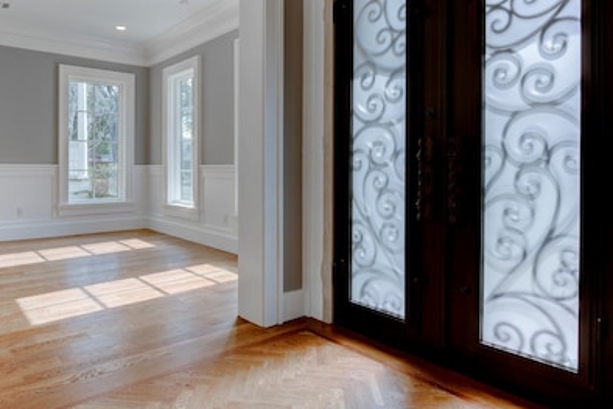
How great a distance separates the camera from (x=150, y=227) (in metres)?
6.33

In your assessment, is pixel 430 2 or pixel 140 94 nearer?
pixel 430 2

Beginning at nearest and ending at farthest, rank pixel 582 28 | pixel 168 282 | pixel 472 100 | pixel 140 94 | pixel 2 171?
pixel 582 28
pixel 472 100
pixel 168 282
pixel 2 171
pixel 140 94

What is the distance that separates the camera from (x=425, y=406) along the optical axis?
190 cm

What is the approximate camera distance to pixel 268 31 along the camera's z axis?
8.18 feet

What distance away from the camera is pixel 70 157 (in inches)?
223

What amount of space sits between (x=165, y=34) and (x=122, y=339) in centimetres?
439

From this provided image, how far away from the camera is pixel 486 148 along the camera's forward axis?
205 centimetres

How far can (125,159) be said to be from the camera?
6114 mm

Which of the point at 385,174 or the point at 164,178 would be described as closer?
the point at 385,174

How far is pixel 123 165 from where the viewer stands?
6111 mm

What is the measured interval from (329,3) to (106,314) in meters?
2.41

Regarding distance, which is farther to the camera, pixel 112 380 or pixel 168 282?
pixel 168 282

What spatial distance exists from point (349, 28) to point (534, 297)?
166 centimetres

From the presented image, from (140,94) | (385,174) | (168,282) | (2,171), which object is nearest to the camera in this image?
(385,174)

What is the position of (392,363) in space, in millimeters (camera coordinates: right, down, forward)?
(401, 760, 2266)

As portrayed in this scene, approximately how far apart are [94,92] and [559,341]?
6000 millimetres

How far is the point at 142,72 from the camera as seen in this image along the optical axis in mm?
6126

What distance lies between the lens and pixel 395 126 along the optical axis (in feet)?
7.73

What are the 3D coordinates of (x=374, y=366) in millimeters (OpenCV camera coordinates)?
(307, 765, 2224)

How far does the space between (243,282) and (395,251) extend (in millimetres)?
962

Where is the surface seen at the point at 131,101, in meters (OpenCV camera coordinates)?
(-2.59, -1.52, 6.06)

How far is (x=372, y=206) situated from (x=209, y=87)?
3.34 meters
